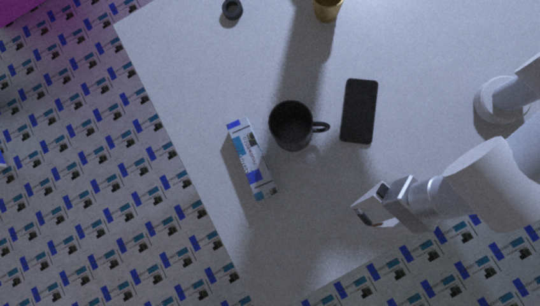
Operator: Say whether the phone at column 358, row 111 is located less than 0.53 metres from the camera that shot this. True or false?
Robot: false
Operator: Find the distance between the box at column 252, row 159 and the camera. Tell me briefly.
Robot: 0.710 metres or so.
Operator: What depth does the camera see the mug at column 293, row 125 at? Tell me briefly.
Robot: It's 0.747 metres away.
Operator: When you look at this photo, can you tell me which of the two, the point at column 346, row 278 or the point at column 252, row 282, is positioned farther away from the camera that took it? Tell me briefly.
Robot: My answer is the point at column 346, row 278.
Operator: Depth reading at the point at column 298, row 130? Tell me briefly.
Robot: The camera is 0.744 metres from the point at column 298, row 130.
